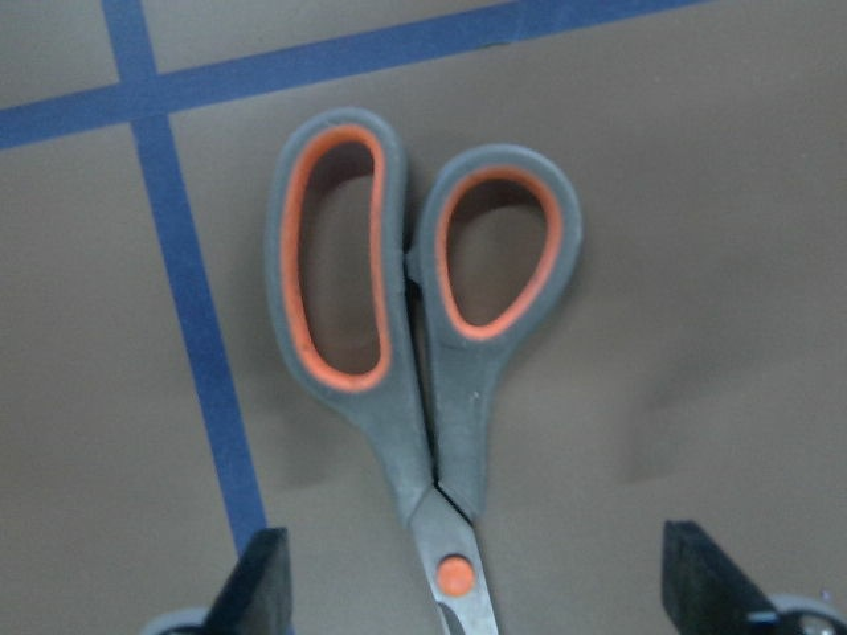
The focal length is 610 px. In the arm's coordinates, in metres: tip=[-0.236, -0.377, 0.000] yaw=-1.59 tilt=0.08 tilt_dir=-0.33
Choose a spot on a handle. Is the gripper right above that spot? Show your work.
Handle: at (377, 397)
Spot straight below the gripper: (472, 540)
Error right in the image ≈ -0.023 m
Error up in the image ≈ 0.040 m
Image right, in the arm's axes = (cos(yaw), sin(yaw)) = (cos(-1.59), sin(-1.59)) = (-0.019, -1.000)
Image up, in the arm's axes = (-sin(yaw), cos(yaw)) = (1.000, -0.019)
Move = error right × image right + error up × image up = -0.023 × (-0.019, -1.000) + 0.040 × (1.000, -0.019) = (0.040, 0.022) m
Goal = tip + move = (-0.236, -0.377) + (0.040, 0.022) = (-0.196, -0.355) m
Distance to move = √(0.040² + 0.022²) = 0.046 m
Lined up (within 0.02 m)? 0.046 ≥ 0.02, so no
